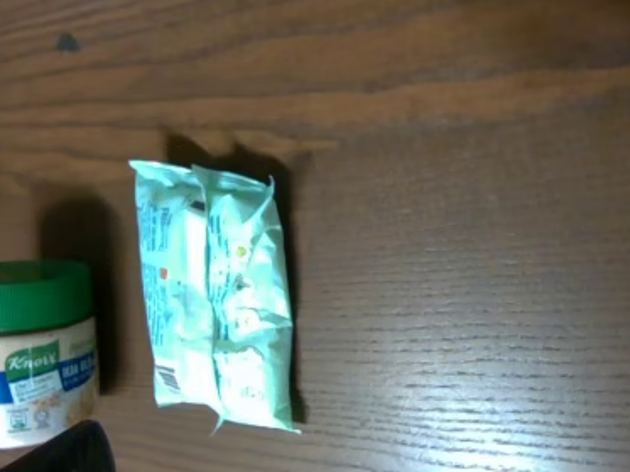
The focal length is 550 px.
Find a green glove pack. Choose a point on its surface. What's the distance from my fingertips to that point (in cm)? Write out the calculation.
Where the fingertips would meet: at (363, 457), depth ≈ 9.5 cm
Green glove pack: at (213, 268), depth ≈ 24.5 cm
Forward = object depth - fingertip depth = 24.5 - 9.5 = 15.0 cm
Right of the fingertips ≈ -6.7 cm
Down from the fingertips ≈ -3.0 cm
Total distance = √(forward² + right² + down²) = √(15.0² + (-6.7)² + (-3.0)²) = 16.7 cm
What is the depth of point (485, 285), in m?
0.226
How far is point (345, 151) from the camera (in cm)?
24.0
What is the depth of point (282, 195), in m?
0.254
